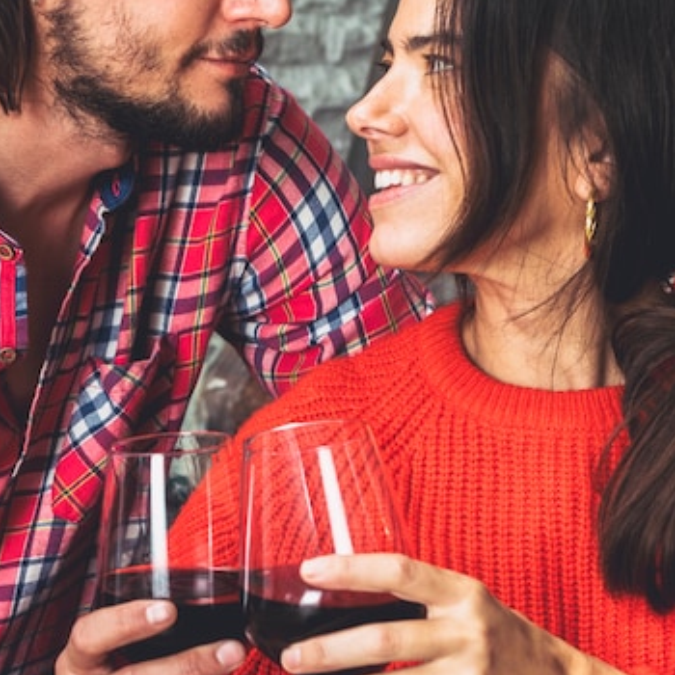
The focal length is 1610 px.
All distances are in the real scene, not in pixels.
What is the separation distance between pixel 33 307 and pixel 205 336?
204mm

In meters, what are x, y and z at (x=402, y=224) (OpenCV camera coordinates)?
(0.05, -0.10, 1.37)

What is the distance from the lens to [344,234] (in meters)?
1.82

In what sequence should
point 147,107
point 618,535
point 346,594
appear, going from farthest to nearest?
point 147,107, point 618,535, point 346,594

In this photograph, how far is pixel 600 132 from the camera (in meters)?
1.37

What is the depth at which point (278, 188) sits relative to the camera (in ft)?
5.86

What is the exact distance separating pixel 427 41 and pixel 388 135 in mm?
88

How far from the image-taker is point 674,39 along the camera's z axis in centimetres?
138

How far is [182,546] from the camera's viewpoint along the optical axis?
3.33 ft

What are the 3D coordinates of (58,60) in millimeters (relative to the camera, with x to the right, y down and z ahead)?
(-294, -292, 1682)

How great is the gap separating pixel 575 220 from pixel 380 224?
17 cm

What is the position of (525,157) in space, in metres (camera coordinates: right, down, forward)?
(0.16, -0.15, 1.34)

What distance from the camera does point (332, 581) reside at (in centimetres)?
91

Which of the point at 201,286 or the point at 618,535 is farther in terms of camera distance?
the point at 201,286

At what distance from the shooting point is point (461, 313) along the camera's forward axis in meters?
1.51

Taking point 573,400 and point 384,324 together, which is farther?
point 384,324

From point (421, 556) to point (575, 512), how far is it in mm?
136

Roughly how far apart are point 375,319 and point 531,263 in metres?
0.42

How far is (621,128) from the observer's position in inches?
53.7

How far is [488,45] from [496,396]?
30 centimetres

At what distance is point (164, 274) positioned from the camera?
5.69ft

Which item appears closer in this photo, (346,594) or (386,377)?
(346,594)

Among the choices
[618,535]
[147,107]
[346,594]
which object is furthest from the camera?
[147,107]
